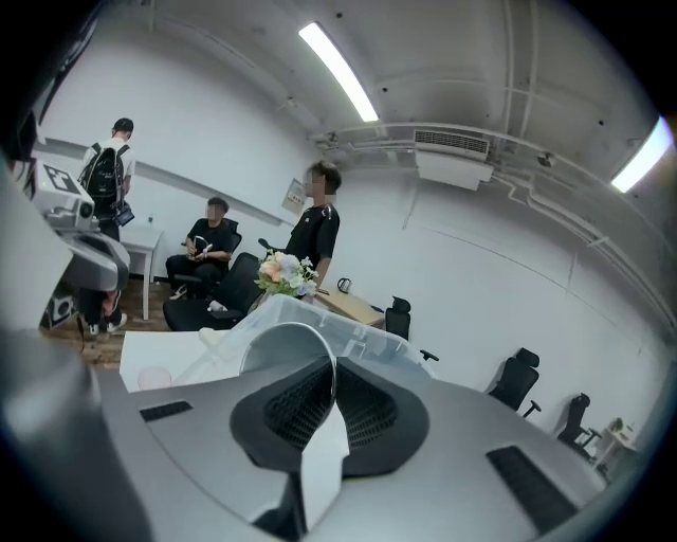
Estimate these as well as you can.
Q: I want to know how far the spot at <249, 188> is from the spot at <267, 145>. Give it in m. Digits only.
A: 0.72
Q: I want to know how far the spot at <252, 247> is from the spot at <434, 235>. Give it in m. Digits only.
A: 2.87
Q: I want to know how far the spot at <271, 179> is from the spot at <394, 236>. Give it in m. Digits only.
A: 2.15
Q: How far away from the viewer does the spot at <267, 145> sit in m? Digits only.
A: 1.88
Q: Identify the one closer to the camera: the spot at <249, 188> or the spot at <252, 247>.
A: spot at <249, 188>
Q: how far away is the spot at <434, 235> from the camera in this shot
Give it in m. Digits only.
A: 2.06
Q: What's the depth of the spot at <394, 236> in this frame in m? Digits only.
A: 2.38
